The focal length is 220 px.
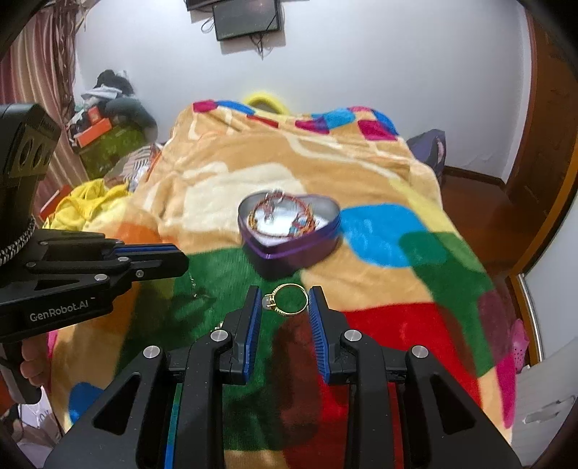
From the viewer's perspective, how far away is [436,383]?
0.048 metres

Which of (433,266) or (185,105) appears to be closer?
(433,266)

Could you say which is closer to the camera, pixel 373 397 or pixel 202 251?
pixel 373 397

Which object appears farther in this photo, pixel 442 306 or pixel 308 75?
pixel 308 75

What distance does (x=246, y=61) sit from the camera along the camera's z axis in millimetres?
1056

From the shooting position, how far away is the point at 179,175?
0.355 metres

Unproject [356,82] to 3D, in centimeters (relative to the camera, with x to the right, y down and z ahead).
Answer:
(46.0, -95.5, 105.8)

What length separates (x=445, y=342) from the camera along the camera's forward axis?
11.8 centimetres

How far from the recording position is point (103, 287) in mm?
76

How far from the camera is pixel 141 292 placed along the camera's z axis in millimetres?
170

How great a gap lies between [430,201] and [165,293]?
35.1cm

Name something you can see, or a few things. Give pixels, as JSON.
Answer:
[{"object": "gold ring", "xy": [289, 299]}, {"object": "thin chain", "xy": [193, 285]}]

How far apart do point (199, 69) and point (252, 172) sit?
139.6 cm

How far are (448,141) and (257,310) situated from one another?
176.8 centimetres

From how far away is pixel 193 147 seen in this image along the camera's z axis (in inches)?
21.11

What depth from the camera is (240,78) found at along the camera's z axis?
1.146m

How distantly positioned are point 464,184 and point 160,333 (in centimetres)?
195.3

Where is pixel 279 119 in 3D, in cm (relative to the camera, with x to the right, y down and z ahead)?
(-0.7, -42.3, 71.0)
